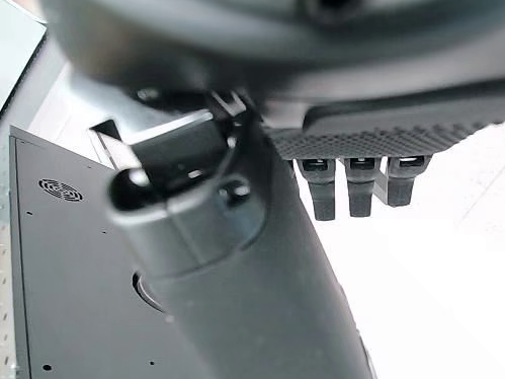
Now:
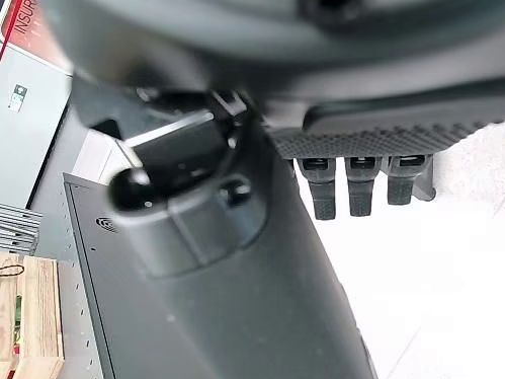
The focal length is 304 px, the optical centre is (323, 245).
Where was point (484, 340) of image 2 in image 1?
[429, 352]
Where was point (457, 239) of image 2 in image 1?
[416, 248]
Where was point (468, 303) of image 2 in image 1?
[418, 313]
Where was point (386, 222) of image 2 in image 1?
[349, 222]
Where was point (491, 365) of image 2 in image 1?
[432, 377]
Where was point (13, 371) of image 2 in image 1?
out of view
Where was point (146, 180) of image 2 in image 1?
on the gripper
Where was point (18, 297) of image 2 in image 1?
out of view
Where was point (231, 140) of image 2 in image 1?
on the gripper
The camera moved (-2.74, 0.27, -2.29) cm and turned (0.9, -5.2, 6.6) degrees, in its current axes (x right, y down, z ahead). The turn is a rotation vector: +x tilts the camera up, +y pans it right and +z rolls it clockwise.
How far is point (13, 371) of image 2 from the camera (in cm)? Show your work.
Same point in image 1: out of view, so can't triangulate
Estimated depth ≈ 55.9 cm
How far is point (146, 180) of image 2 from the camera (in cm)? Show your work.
Same point in image 1: it moves with the camera, so can't triangulate
Estimated depth ≈ 5.3 cm
